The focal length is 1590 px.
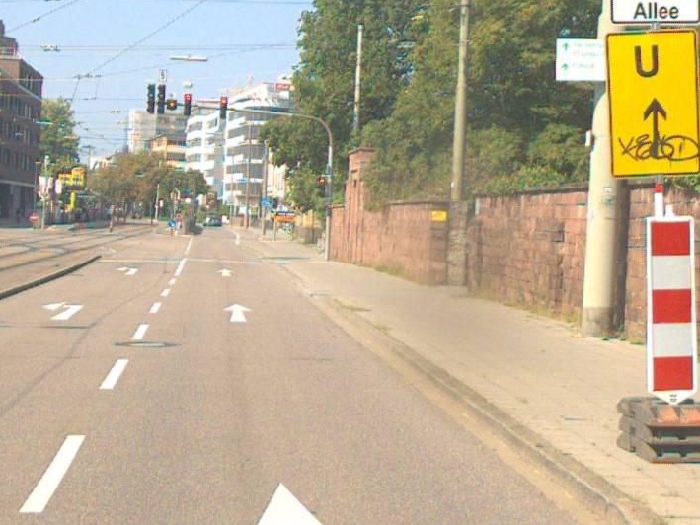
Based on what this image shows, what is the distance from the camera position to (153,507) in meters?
8.33

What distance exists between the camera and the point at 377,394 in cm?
1409

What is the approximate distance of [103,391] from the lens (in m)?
13.9

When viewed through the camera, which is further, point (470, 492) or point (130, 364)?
point (130, 364)

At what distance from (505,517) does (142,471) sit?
7.75 feet

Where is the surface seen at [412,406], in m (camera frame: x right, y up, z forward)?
(0.51, -1.12, 13.18)

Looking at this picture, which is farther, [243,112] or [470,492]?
[243,112]

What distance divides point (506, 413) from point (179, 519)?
445 cm

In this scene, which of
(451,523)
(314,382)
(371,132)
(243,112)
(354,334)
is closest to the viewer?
(451,523)

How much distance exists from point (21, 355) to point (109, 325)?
5802mm

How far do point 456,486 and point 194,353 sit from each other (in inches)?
364

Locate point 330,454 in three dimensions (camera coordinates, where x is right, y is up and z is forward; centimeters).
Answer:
(-13, -118, 1035)

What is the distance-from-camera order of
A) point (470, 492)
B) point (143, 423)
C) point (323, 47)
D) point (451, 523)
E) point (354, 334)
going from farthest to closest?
point (323, 47), point (354, 334), point (143, 423), point (470, 492), point (451, 523)

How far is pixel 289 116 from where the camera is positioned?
72.2 metres

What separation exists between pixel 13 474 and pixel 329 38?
6452 centimetres

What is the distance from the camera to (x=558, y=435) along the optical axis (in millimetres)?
10727

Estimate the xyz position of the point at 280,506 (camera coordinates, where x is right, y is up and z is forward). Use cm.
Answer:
(-37, -122, 840)

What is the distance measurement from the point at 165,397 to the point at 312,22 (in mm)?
64086

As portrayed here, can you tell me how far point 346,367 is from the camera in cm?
1685

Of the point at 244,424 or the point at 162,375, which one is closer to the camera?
the point at 244,424

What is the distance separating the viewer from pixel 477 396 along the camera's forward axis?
13.3m

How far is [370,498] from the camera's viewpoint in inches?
347

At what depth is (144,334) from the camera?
21.3 meters
